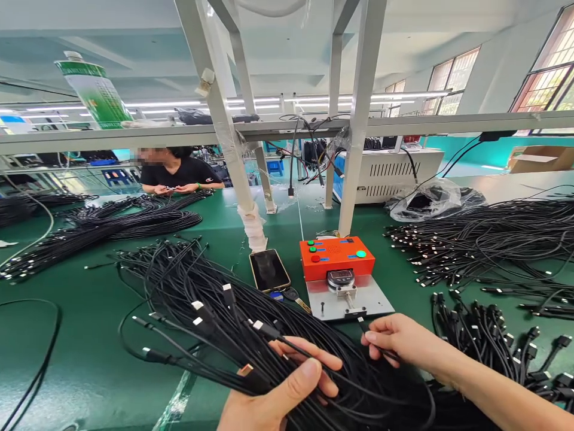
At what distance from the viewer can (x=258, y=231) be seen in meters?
0.583

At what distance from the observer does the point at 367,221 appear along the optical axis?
0.734 m

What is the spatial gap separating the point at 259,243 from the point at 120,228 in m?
0.644

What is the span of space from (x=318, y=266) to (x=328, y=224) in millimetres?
553

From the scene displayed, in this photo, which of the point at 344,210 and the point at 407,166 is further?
the point at 407,166

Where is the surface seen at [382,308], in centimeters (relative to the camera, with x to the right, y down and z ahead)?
(18.3, 23.4, 34.1)

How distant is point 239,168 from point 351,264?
15.17 inches

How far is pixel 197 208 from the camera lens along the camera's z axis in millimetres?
1075

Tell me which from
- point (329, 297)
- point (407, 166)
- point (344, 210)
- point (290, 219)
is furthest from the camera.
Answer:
point (290, 219)

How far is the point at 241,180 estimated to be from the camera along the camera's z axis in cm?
47.1

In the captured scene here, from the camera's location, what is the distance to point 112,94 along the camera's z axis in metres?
0.567

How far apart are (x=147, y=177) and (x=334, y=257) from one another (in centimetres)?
160.1

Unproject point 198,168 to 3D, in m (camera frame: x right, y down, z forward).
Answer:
(-0.632, -0.454, 1.447)

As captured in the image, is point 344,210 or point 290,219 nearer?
point 344,210

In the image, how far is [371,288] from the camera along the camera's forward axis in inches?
15.24

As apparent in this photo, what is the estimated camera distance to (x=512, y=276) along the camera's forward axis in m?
0.406

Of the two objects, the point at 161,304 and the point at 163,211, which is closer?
the point at 161,304

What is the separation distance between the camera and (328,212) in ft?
2.979

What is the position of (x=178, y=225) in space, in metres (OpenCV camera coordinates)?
(-0.447, 0.053, 0.837)

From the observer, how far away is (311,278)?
0.416 metres

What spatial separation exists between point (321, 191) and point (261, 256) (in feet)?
2.225

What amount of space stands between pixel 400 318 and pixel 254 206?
1.437 ft

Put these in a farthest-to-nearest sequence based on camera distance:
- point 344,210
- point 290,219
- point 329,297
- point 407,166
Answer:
1. point 290,219
2. point 407,166
3. point 344,210
4. point 329,297
